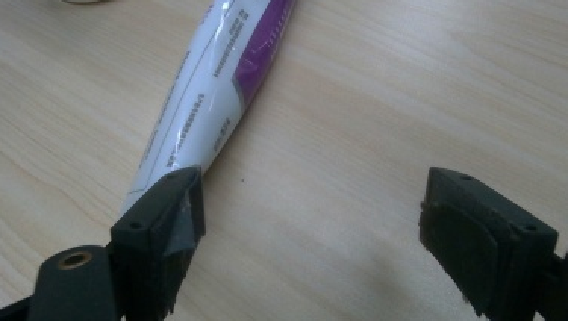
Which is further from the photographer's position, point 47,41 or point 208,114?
point 47,41

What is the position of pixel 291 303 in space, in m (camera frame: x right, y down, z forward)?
(0.003, 0.052, 0.119)

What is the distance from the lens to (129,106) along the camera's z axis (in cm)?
16.5

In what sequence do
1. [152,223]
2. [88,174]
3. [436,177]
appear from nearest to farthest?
1. [152,223]
2. [436,177]
3. [88,174]

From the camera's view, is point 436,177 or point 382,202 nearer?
point 436,177

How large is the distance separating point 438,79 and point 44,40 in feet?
0.723

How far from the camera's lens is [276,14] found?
0.165m

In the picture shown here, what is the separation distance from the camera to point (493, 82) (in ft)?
0.542

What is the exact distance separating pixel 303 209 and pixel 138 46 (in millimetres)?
133

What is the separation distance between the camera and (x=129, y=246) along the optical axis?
0.062 metres

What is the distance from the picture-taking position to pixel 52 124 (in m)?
0.161

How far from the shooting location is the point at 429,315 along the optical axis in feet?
0.382

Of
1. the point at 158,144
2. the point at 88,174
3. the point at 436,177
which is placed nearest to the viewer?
the point at 436,177

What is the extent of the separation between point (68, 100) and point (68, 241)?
0.250 feet

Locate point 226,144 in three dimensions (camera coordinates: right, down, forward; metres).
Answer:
(-0.026, -0.007, 0.152)

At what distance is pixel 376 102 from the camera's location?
161mm

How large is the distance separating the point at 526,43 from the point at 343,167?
0.128 m

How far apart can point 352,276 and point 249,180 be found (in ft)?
0.187

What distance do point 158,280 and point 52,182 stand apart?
115mm

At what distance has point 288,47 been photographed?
180mm

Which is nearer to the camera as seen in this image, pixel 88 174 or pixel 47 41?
pixel 88 174

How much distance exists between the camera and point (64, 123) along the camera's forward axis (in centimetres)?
16.1

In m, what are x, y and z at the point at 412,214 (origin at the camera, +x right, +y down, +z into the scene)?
(0.053, 0.022, 0.134)
